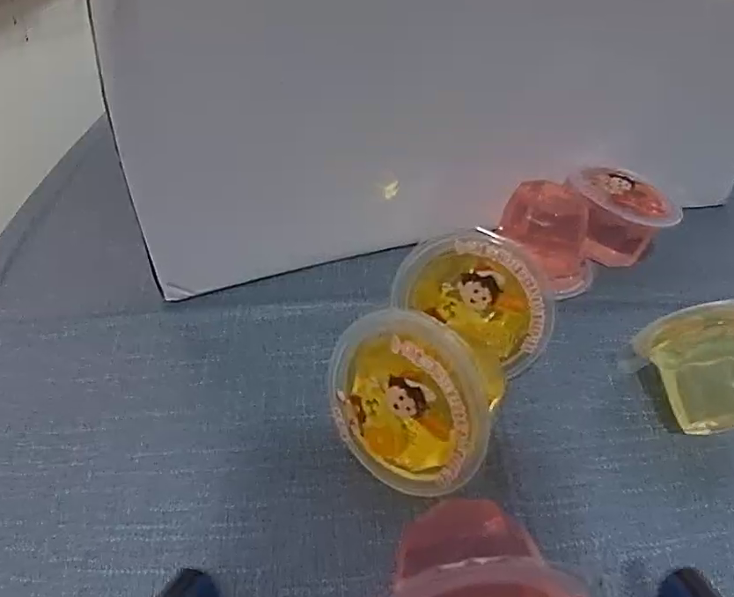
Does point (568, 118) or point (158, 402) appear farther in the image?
point (568, 118)

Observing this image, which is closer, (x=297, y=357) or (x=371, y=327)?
(x=371, y=327)

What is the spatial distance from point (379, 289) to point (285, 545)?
99 mm

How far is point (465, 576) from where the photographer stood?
8.4 centimetres

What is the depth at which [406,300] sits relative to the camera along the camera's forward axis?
0.16m

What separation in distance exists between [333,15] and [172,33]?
4.6cm

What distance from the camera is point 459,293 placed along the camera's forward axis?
0.500 feet

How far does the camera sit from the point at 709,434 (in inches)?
5.69

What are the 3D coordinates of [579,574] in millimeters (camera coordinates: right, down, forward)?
(53, 68, 114)

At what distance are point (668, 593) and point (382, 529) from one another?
2.82 inches

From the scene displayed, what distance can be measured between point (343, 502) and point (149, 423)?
0.07 meters

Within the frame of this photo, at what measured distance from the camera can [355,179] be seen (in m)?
0.19

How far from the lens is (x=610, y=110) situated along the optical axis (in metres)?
0.20

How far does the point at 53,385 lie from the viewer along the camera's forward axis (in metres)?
0.17

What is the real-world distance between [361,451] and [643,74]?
0.18 m

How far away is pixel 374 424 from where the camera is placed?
135 millimetres

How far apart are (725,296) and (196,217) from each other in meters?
0.21

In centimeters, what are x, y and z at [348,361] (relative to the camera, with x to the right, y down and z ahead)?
(-0.5, 1.6, 13.7)

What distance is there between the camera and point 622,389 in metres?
0.16

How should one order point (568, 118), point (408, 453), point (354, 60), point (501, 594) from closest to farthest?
point (501, 594) < point (408, 453) < point (354, 60) < point (568, 118)

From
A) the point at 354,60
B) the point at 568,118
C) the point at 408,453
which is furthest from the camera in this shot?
the point at 568,118

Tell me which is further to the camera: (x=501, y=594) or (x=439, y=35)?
(x=439, y=35)

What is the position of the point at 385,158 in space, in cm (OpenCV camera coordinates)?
(0.5, -4.9, 18.5)
